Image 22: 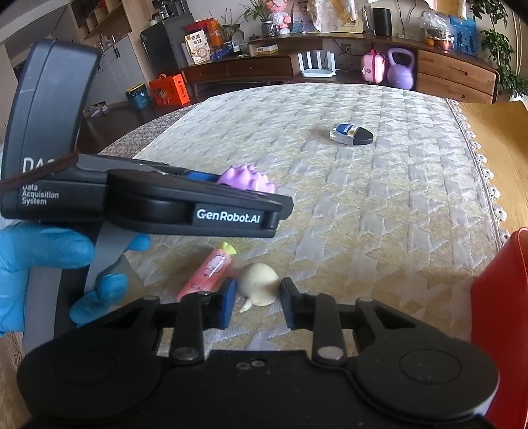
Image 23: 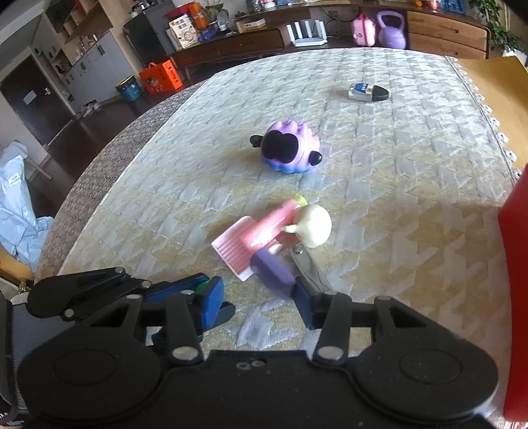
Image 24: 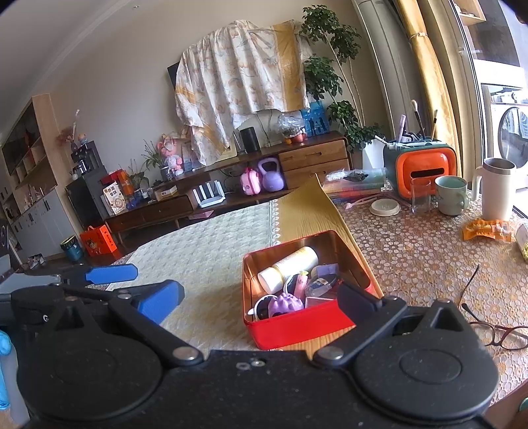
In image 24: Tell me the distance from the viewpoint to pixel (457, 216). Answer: 17.2 inches
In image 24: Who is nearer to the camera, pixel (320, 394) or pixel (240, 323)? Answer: Pixel (320, 394)
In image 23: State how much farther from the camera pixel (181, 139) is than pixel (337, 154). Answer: 4.3 inches
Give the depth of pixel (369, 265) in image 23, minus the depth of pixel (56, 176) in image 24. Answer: -85.1 inches
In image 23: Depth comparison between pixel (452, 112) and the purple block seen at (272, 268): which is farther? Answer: Pixel (452, 112)
